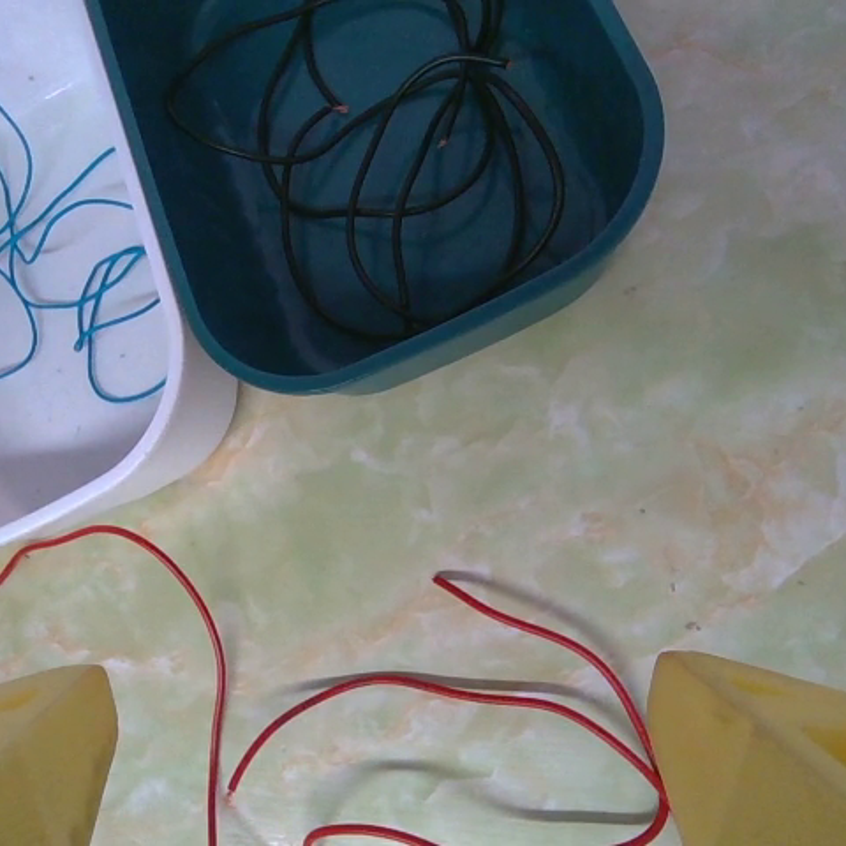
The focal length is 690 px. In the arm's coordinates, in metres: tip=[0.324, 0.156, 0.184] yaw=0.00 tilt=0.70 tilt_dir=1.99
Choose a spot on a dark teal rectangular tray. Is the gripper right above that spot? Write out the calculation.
Dark teal rectangular tray: pixel (580, 71)
Spot straight below the gripper: (531, 607)
Gap right in the picture ≈ 0.034 m
Gap up in the picture ≈ 0.182 m
Picture right, in the arm's axes = (cos(yaw), sin(yaw)) = (cos(0.00), sin(0.00)) = (1.000, 0.000)
Picture up, in the arm's axes = (-sin(yaw), cos(yaw)) = (0.000, 1.000)
Move = gap right × picture right + gap up × picture up = 0.034 × (1.000, 0.000) + 0.182 × (0.000, 1.000) = (0.034, 0.182) m
Goal = tip + move = (0.324, 0.156) + (0.034, 0.182) = (0.358, 0.338) m
Distance to move = √(0.034² + 0.182²) = 0.185 m
Lined up (within 0.02 m)? 0.185 ≥ 0.02, so no
